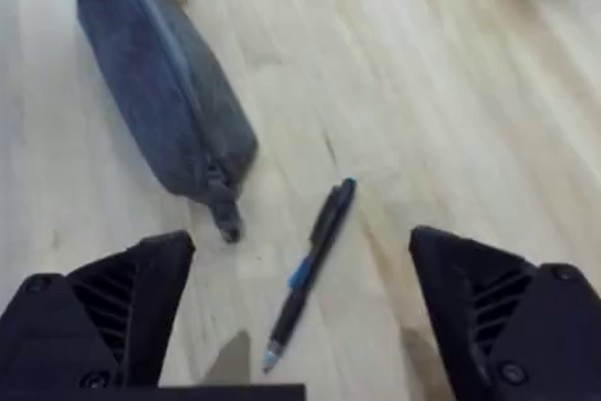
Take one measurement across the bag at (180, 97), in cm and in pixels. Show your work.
Physical span ≈ 7.8 cm
Endpoints: (128, 125), (224, 75)
Apparent span = √((224 - 128)² + (125 - 75)²) = 108 px
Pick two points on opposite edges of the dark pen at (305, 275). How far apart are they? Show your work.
Physical span ≈ 14.6 cm
Endpoints: (264, 372), (348, 179)
Apparent span = √((348 - 264)² + (372 - 179)²) = 210 px
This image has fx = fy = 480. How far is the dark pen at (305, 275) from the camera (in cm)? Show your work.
Distance = focal length · physical span / apparent span = 480 · 14.6 / 210 = 33.4 cm
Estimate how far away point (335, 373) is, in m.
0.302
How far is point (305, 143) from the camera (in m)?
0.376
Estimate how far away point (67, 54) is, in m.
0.415
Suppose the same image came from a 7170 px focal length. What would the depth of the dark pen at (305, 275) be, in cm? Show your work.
Distance = focal length · physical span / apparent span = 7170 · 14.6 / 210 = 498.5 cm
